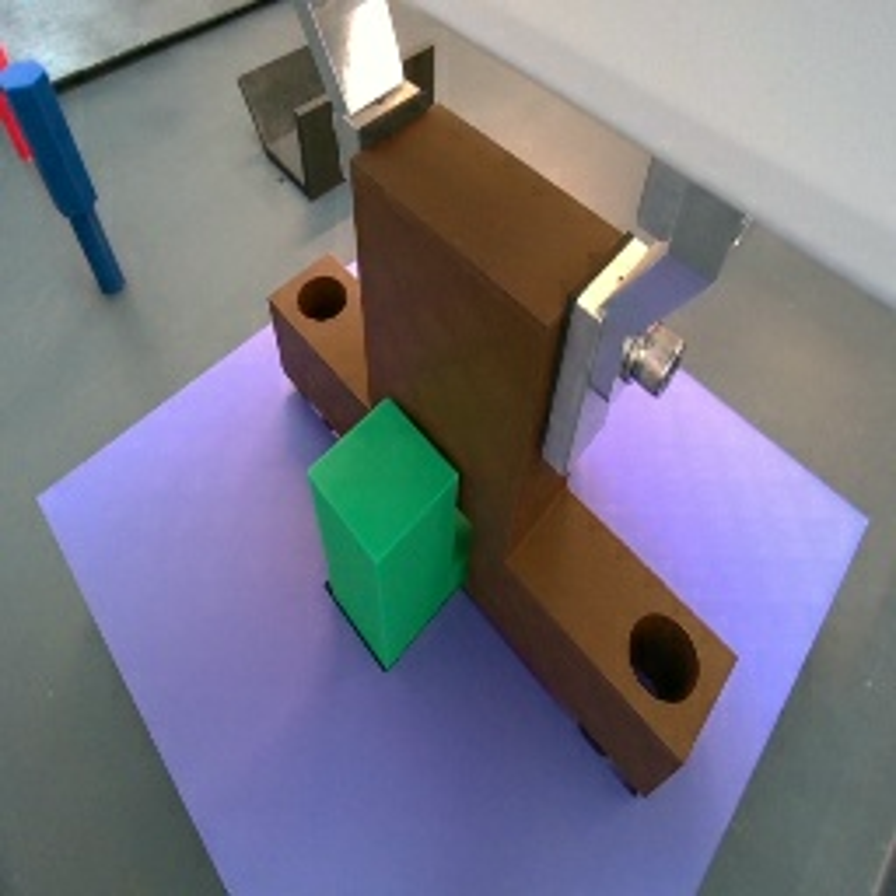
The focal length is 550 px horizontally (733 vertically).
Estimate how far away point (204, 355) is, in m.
0.320
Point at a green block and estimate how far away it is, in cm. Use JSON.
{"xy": [386, 509], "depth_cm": 14.7}
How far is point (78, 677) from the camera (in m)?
0.232
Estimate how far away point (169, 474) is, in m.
0.215
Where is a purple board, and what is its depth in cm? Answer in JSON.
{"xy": [197, 600], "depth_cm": 19.2}
